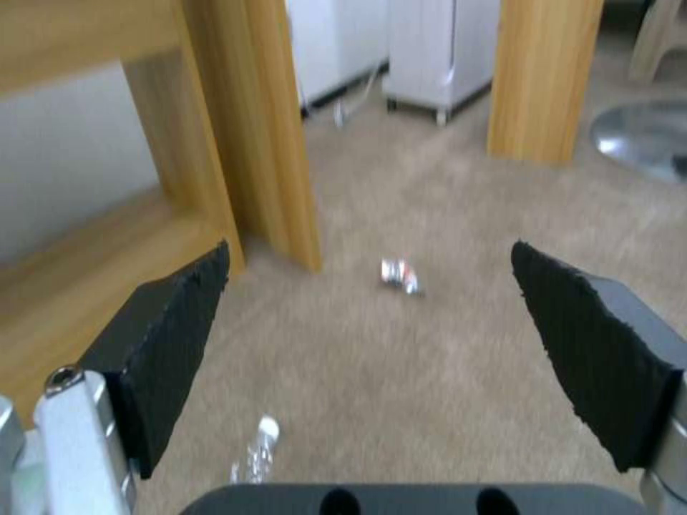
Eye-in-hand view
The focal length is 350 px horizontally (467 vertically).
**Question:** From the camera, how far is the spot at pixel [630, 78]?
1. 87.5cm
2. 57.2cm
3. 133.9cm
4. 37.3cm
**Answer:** 3

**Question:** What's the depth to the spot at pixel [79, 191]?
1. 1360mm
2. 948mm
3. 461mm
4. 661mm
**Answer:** 2

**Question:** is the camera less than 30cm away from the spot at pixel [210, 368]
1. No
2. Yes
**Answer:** 1

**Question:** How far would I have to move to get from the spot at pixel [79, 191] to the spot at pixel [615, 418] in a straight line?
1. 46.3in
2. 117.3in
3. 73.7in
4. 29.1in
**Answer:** 1

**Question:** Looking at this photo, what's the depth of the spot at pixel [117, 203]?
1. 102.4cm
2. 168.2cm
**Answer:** 1

